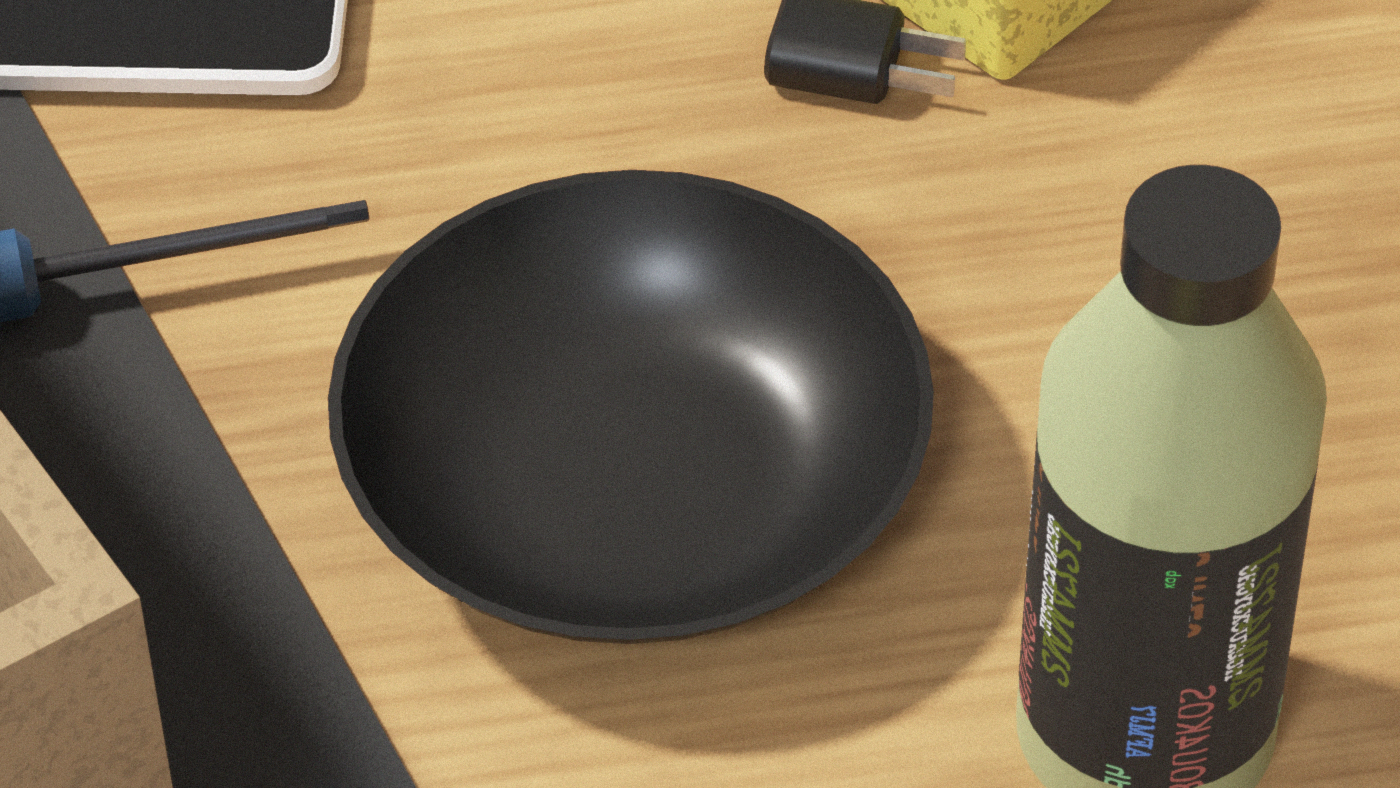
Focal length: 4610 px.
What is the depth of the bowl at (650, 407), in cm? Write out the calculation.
Actual size ~ 13.5 cm
Opposite edges: (329, 389), (931, 424)
Apparent size = sqrt((931 - 329)**2 + (424 - 389)**2) = 603 px
Distance = focal length * actual size / apparent size = 4610 * 13.5 / 603 = 103.2 cm
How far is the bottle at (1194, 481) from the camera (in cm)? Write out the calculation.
Actual size ~ 5.6 cm
Opposite edges: (1034, 468), (1313, 492)
Apparent size = sqrt((1313 - 1034)**2 + (492 - 468)**2) = 280 px
Distance = focal length * actual size / apparent size = 4610 * 5.6 / 280 = 92.2 cm
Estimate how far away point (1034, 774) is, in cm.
100.1
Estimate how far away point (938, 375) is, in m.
1.072
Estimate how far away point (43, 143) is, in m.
1.118
